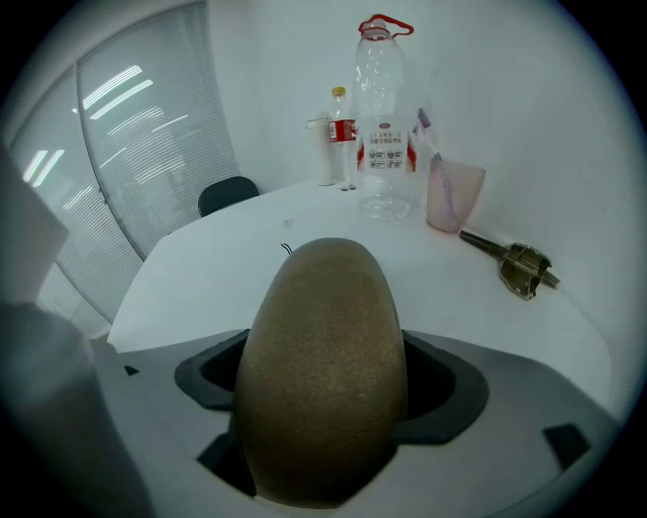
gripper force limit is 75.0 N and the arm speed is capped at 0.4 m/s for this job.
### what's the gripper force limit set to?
75.0 N

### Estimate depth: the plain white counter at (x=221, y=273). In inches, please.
That's 8 inches.

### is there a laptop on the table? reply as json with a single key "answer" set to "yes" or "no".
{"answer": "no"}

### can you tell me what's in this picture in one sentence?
a wide-angle view of a white table with clear plastic bottles, a pinkish cup and a dark metallic-looking tool on it, a black chair behind, and a big brownish rounded object up close in front.

